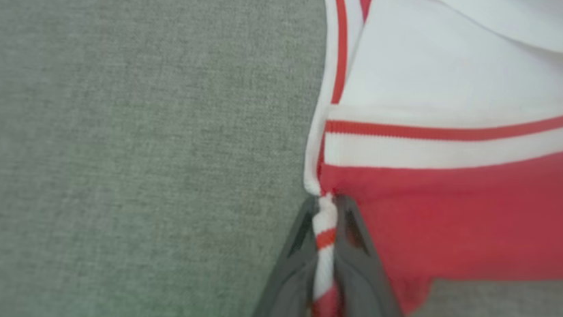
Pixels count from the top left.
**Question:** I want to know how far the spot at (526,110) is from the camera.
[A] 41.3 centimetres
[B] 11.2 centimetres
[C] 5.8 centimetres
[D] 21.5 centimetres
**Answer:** B

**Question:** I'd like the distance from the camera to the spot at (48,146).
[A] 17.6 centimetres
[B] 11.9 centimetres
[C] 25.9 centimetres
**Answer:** B

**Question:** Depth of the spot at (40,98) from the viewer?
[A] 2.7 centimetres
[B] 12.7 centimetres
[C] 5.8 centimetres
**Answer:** B

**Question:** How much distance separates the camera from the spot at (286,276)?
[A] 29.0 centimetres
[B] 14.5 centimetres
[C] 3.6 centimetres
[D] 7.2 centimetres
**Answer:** D

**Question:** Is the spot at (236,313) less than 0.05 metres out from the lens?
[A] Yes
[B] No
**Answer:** B

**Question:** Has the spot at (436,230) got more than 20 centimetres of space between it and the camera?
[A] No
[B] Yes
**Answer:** A

